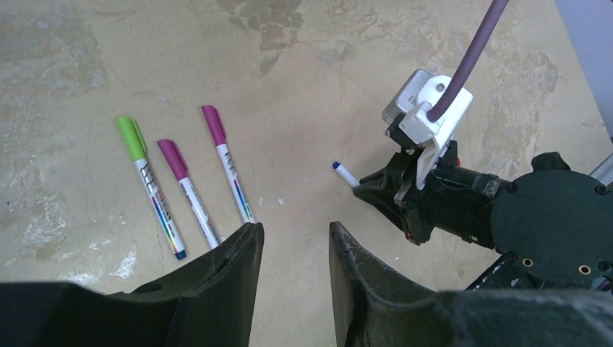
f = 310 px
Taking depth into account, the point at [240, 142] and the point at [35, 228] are 0.188 meters apart.
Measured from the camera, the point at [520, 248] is 0.189 meters away.
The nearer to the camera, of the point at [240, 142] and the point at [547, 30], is the point at [240, 142].
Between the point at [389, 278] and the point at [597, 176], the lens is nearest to the point at [389, 278].
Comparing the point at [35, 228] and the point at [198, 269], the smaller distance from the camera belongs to the point at [198, 269].
